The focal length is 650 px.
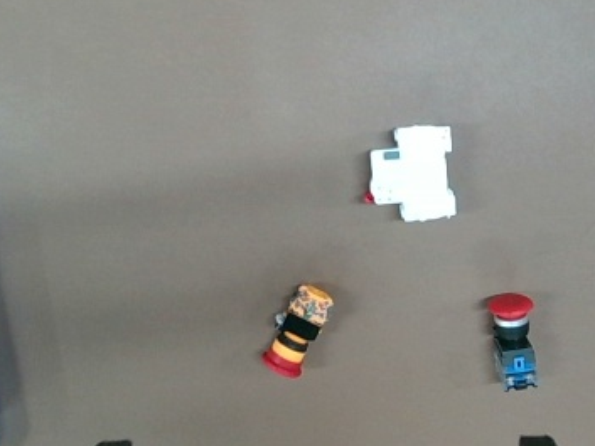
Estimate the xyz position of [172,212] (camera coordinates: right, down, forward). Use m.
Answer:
(-0.107, -0.009, 0.585)

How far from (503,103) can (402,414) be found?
297 mm

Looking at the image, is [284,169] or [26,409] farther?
[26,409]

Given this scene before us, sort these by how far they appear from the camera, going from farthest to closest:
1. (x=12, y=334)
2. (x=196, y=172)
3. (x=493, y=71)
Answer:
1. (x=12, y=334)
2. (x=196, y=172)
3. (x=493, y=71)

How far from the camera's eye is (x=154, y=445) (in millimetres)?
629

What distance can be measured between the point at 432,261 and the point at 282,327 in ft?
0.468

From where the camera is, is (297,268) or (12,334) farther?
(12,334)

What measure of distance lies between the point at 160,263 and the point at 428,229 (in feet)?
0.783

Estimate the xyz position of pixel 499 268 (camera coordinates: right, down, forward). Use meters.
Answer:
(0.180, 0.040, 0.564)

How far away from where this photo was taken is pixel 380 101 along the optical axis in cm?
54.9

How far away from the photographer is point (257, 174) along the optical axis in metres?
0.571

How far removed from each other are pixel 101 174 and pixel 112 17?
0.133 m

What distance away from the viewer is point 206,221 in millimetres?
583

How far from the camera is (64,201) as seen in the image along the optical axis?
1.945 ft

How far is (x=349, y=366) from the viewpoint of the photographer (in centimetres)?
59.5

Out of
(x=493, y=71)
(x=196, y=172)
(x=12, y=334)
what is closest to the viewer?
(x=493, y=71)

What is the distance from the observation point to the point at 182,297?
0.599m

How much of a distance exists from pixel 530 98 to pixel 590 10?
8.7 cm

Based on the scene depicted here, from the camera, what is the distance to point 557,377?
577 mm

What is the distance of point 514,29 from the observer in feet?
1.724

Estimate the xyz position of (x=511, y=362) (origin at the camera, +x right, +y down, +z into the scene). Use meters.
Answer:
(0.183, 0.120, 0.542)

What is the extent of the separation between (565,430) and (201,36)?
1.579 feet
